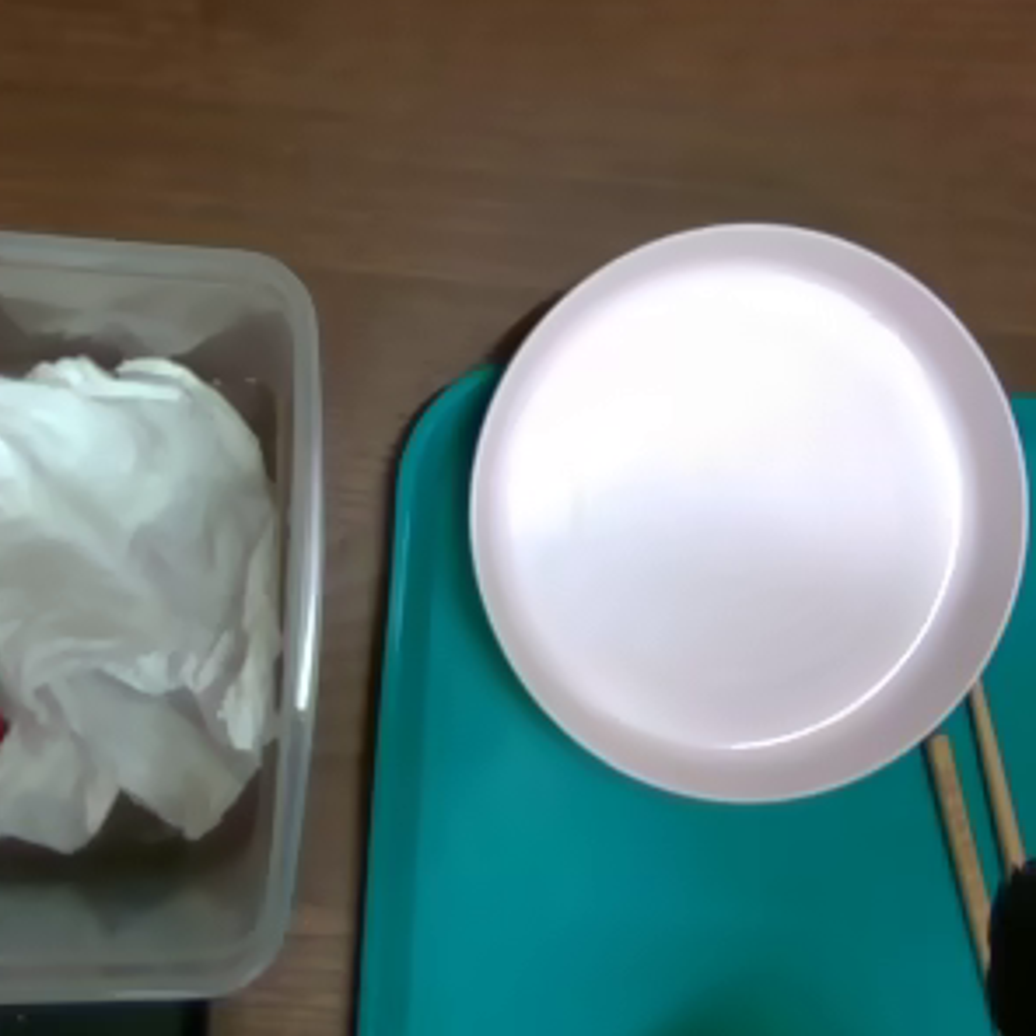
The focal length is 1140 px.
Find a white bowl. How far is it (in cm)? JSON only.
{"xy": [750, 474], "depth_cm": 39.0}
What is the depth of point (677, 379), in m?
0.39
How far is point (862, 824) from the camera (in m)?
0.39
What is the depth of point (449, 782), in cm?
37.5
